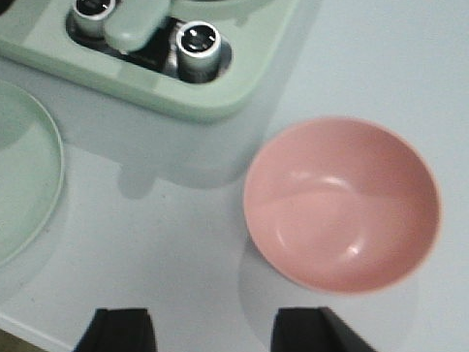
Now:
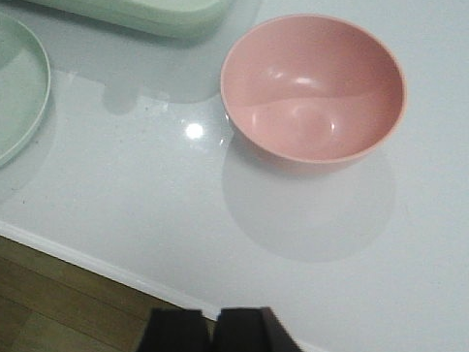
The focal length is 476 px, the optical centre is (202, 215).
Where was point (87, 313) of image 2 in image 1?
hidden
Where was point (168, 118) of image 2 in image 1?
[184, 207]
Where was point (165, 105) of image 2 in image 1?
[182, 190]
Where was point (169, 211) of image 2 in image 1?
[182, 316]
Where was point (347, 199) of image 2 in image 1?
[369, 311]
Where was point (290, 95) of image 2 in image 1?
[315, 193]
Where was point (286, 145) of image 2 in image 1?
[308, 249]
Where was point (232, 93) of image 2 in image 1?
[254, 201]
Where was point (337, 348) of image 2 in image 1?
out of view
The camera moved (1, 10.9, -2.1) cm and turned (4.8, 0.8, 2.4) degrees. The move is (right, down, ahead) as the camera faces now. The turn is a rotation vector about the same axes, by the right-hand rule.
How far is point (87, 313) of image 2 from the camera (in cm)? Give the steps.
Match in image 1: hidden, so can't triangulate
Estimated depth ≈ 113.2 cm
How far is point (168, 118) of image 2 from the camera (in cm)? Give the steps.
Match in image 1: (184, 207)
Lens distortion: small
With the camera's turn undone = (184, 207) rotated by (-4.8, -0.8, -2.4) degrees = (178, 248)
Shift in y = 248 − 118 = 130 px
Pixels from centre = 248 − 215 = 33 px
Depth = (focal length × move down − pixels from centre × move ahead) / shift = (476 × 10.9 − 33 × (-2.1)) / 130 = (5188.4 − (-69.3)) / 130 = 5257.7 / 130 = 40.4 cm
